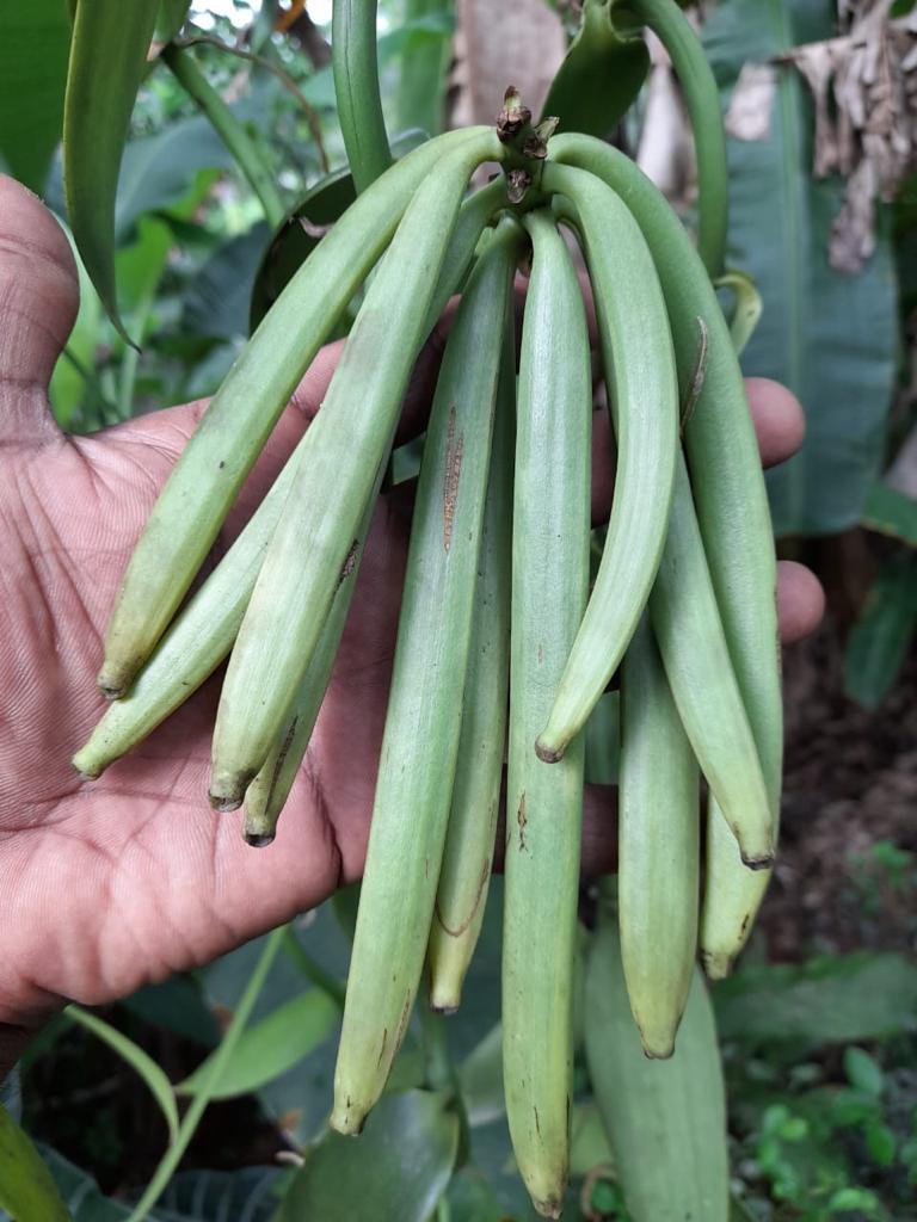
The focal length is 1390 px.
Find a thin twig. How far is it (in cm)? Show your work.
Position in the image: (281, 78)
Opposite edges: (195, 35), (328, 165)
Size in pixels = sqrt((328 - 195)^2 + (165 - 35)^2) = 186 px
Physical size: about 4.5 cm
Distance from the camera = focal length * physical size / size in pixels = 1390 * 4.5 / 186 = 33.6 cm
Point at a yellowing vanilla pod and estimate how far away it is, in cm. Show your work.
Position in the image: (422, 691)
Opposite edges: (355, 1130), (508, 220)
Size in pixels = sqrt((508 - 355)^2 + (1130 - 220)^2) = 923 px
Physical size: about 16.8 cm
Distance from the camera = focal length * physical size / size in pixels = 1390 * 16.8 / 923 = 25.3 cm
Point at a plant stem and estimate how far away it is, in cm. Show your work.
Position in the image: (229, 133)
Opposite edges: (170, 44), (285, 217)
Size in pixels = sqrt((285 - 170)^2 + (217 - 44)^2) = 208 px
Physical size: about 4.8 cm
Distance from the camera = focal length * physical size / size in pixels = 1390 * 4.8 / 208 = 32.1 cm
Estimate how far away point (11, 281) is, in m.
0.300
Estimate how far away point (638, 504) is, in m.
0.243
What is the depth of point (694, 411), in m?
0.265
